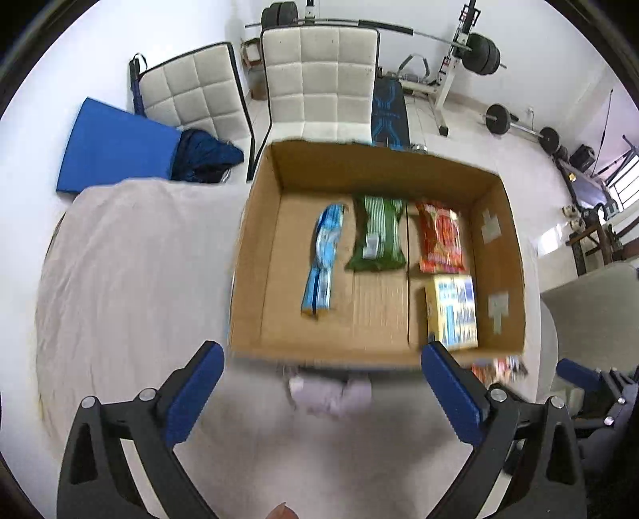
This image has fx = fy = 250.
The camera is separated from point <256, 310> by 29.1cm.
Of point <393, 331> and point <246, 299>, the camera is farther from point <393, 331>.
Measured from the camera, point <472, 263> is 33.9cm away.
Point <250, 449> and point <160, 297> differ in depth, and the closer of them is point <250, 449>.
